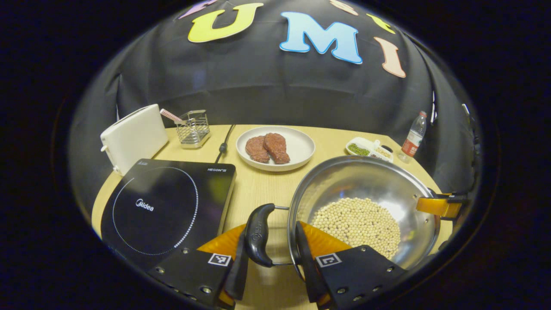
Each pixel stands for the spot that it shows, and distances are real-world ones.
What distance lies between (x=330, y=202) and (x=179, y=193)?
0.26 meters

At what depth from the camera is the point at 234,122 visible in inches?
22.49

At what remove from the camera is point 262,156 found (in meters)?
0.33

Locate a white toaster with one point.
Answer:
(133,138)

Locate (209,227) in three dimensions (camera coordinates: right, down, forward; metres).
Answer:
(-0.085, 0.102, 0.143)

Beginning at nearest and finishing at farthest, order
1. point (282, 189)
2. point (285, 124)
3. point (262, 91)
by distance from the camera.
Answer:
1. point (282, 189)
2. point (262, 91)
3. point (285, 124)

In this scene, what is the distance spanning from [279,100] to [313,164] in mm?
338

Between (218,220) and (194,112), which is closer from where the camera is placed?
(218,220)

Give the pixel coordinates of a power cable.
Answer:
[223,144]

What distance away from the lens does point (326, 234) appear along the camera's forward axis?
106 mm

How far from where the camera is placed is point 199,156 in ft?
1.17

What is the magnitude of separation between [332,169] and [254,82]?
0.47 metres

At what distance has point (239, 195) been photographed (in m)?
0.26

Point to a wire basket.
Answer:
(193, 128)

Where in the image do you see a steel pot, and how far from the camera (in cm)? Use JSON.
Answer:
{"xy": [366, 181], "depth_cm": 22.6}

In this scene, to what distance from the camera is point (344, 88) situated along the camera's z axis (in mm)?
453

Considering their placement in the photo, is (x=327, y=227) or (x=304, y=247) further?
(x=327, y=227)

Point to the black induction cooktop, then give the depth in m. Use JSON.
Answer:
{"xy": [168, 206], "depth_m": 0.153}

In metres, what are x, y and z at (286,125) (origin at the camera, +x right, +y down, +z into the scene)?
(0.050, -0.167, 0.587)

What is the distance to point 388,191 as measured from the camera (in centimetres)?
20.8

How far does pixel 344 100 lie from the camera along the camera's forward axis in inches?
19.21

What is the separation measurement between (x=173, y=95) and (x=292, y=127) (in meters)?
0.57
